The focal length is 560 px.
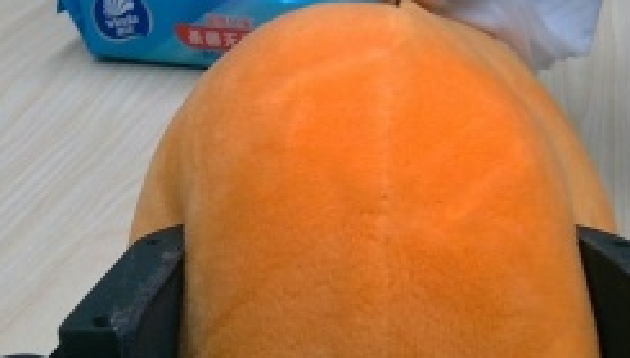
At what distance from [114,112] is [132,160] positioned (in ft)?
0.150

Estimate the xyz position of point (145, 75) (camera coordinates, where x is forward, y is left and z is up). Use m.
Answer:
(0.323, 0.096, 0.057)

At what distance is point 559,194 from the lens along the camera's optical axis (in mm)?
85

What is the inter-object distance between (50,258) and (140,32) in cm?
14.4

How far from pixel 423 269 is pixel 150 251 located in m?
0.041

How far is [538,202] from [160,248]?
0.183ft

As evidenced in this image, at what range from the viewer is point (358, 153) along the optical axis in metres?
0.076

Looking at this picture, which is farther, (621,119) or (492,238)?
(621,119)

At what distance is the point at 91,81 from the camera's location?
1.052 feet

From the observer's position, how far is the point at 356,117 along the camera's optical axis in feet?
0.258

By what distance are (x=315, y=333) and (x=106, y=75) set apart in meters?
0.293

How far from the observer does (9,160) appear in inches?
10.50

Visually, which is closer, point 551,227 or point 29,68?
point 551,227

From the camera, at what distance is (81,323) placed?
65 millimetres

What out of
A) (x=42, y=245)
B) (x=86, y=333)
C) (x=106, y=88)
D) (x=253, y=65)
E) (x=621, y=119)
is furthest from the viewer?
(x=106, y=88)

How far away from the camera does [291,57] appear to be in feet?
0.289

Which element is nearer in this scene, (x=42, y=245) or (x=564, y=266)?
(x=564, y=266)

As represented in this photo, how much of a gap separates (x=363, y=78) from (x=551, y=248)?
36 millimetres

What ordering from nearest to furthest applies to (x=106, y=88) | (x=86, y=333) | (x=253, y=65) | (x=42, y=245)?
(x=86, y=333) < (x=253, y=65) < (x=42, y=245) < (x=106, y=88)

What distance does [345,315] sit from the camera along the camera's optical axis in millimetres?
68

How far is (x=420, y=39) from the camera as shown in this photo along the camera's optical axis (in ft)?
0.289

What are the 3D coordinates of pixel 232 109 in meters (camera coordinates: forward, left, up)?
(0.086, 0.012, 0.010)

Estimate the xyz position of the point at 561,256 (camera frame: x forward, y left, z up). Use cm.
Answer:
(7.8, -3.5, -1.1)
